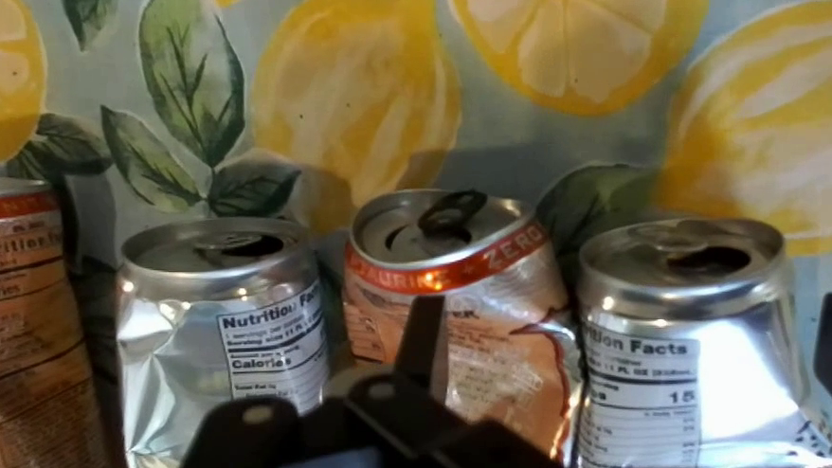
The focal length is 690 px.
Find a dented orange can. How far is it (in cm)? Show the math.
Location: (502, 350)
Endpoints: (350, 238), (579, 352)
Apparent size = √((579 − 350)² + (352 − 238)²) = 256 px
Actual size ≈ 7.0 cm
Depth = focal length × actual size / apparent size = 690 × 7.0 / 256 = 18.9 cm
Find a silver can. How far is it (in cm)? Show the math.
Location: (719, 361)
Endpoints: (584, 348), (796, 343)
Apparent size = √((796 − 584)² + (348 − 343)²) = 212 px
Actual size ≈ 5.5 cm
Depth = focal length × actual size / apparent size = 690 × 5.5 / 212 = 17.9 cm
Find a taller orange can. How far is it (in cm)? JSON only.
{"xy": [0, 361], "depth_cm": 23.1}
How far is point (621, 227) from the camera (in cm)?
21.9
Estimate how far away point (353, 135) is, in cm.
23.0
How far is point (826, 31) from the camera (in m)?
0.19
